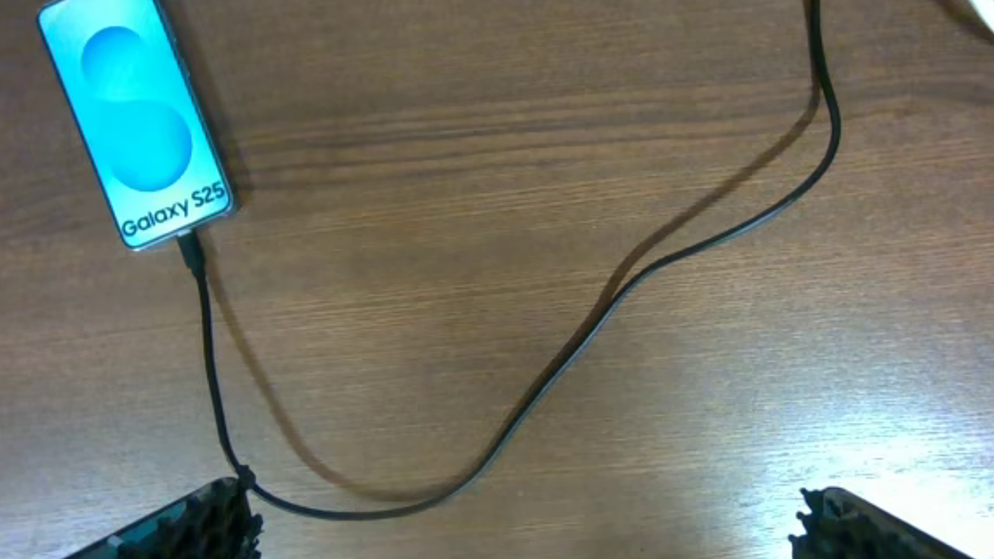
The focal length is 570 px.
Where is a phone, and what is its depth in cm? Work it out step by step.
Position in the image: (105, 30)
Opposite edges: (81, 131), (190, 89)
Apparent size = √((190 - 81)² + (131 - 89)²) = 117 px
Physical size ≈ 6.8 cm
Depth = focal length × physical size / apparent size = 570 × 6.8 / 117 = 33.1 cm
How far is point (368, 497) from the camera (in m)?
0.32
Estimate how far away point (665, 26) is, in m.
0.31
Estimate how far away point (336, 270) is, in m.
0.32
